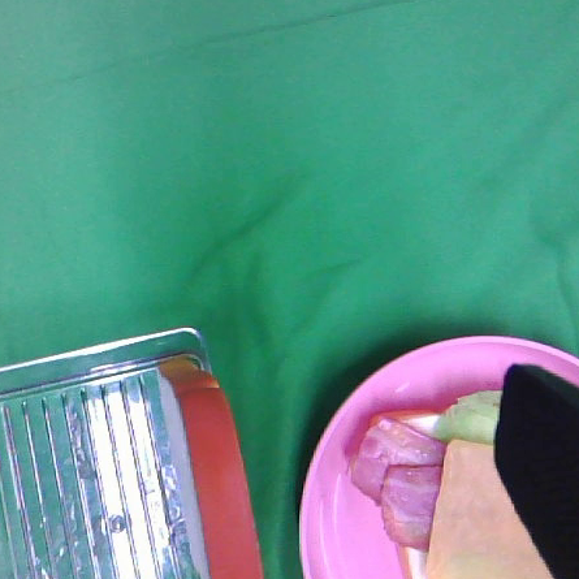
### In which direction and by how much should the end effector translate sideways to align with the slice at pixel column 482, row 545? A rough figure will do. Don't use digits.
Thirteen centimetres to the right.

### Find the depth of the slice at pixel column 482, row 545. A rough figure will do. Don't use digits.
Thirty-four centimetres.

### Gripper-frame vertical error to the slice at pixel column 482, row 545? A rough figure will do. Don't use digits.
Twenty centimetres down.

